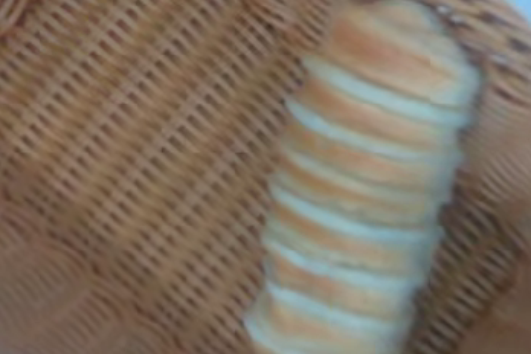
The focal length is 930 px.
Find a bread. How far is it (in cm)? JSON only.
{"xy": [363, 202], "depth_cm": 30.6}
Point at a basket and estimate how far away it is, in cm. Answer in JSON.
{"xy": [28, 87], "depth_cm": 38.2}
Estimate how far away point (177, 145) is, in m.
0.378
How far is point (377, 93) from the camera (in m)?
0.299
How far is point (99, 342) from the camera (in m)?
0.351
